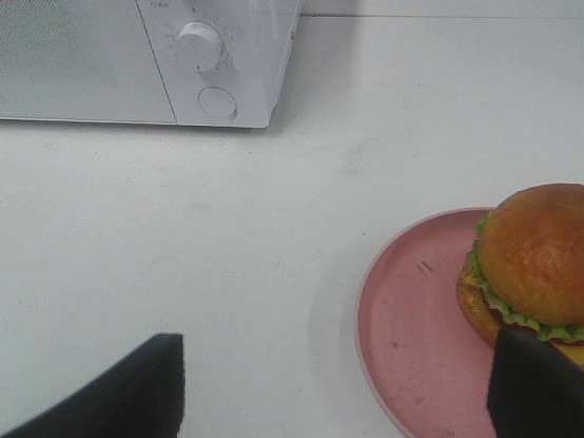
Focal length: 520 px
**Were the round pink plate at <411, 318> exchanged with an item placed at the very middle of the picture, in which direction, left or right, would the round pink plate at <411, 318> be carried?**
Left

**If this image were displayed mirrored, would the burger at <559, 265> show up on the right or left half?**
Left

